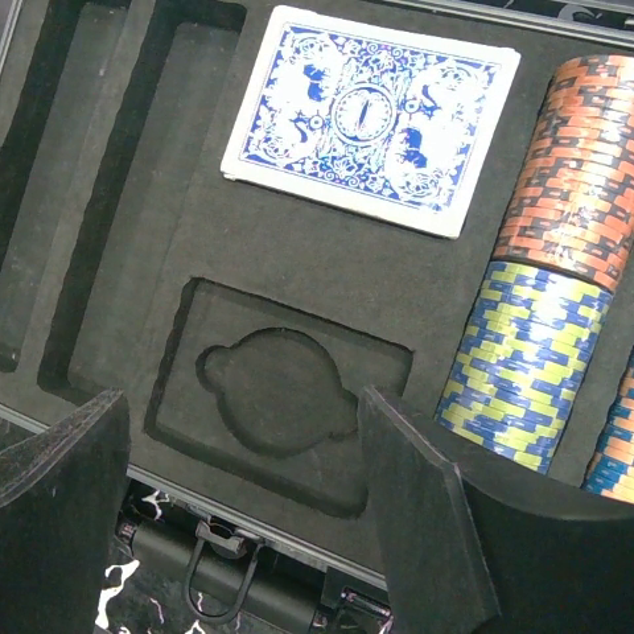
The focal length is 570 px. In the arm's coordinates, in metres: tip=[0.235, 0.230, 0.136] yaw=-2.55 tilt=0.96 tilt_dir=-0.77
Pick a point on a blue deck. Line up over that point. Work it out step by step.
Blue deck: at (371, 119)
Going straight down, the gripper lands at: (304, 381)
Error right in the image ≈ 0.031 m
Error up in the image ≈ 0.094 m
Image right, in the arm's axes = (cos(yaw), sin(yaw)) = (cos(-2.55), sin(-2.55)) = (-0.830, -0.558)
Image up, in the arm's axes = (-sin(yaw), cos(yaw)) = (0.558, -0.830)
Move = error right * image right + error up * image up = 0.031 * (-0.830, -0.558) + 0.094 * (0.558, -0.830) = (0.027, -0.095) m
Target = tip + move = (0.235, 0.230) + (0.027, -0.095) = (0.262, 0.135) m
Length of the move = sqrt(0.027^2 + (-0.095)^2) = 0.099 m
Lined up already (within 0.02 m)? 0.099 >= 0.02, so no
